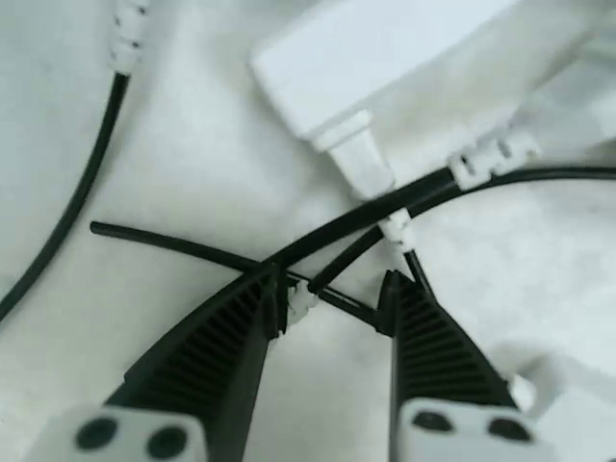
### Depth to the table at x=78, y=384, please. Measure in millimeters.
It's 170mm away.

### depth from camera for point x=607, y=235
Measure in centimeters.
I'd estimate 11.4cm.

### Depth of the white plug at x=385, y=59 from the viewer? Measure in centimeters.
I'd estimate 8.1cm.

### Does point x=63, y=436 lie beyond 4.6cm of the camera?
Yes.

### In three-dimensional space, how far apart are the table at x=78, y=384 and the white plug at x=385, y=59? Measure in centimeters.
Looks like 16.4cm.

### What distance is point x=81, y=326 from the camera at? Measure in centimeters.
15.9cm, roughly.

